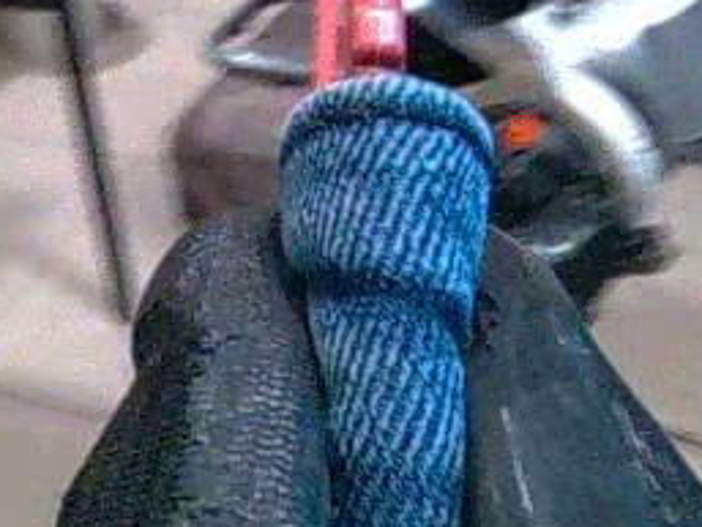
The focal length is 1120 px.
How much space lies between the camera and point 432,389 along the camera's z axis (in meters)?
0.07

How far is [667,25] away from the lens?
33.0 centimetres

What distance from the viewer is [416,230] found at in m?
0.07

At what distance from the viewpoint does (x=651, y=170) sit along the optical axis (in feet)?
1.04

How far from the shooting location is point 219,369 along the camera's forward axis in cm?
6.9

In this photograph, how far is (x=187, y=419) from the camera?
0.215ft

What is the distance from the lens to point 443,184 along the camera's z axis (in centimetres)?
7.6

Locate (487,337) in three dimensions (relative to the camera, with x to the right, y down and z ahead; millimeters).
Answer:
(9, 5, 78)

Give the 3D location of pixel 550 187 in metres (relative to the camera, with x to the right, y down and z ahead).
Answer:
(0.053, -0.021, 0.303)

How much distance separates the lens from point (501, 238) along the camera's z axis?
3.57 inches

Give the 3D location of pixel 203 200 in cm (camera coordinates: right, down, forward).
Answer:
(-15.2, -6.4, 112.5)

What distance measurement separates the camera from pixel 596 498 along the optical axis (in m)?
0.06
